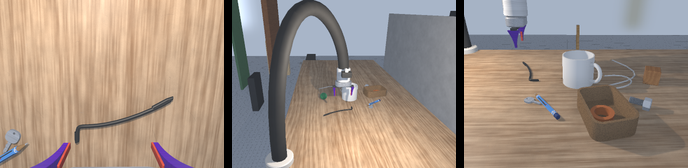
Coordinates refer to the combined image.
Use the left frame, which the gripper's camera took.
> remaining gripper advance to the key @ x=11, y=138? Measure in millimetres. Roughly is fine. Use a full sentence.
The forward distance from the fingertips along the gripper's axis to the key @ x=11, y=138 is 92 mm.
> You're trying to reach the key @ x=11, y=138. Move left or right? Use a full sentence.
The side of the gripper that the key @ x=11, y=138 is on is the left.
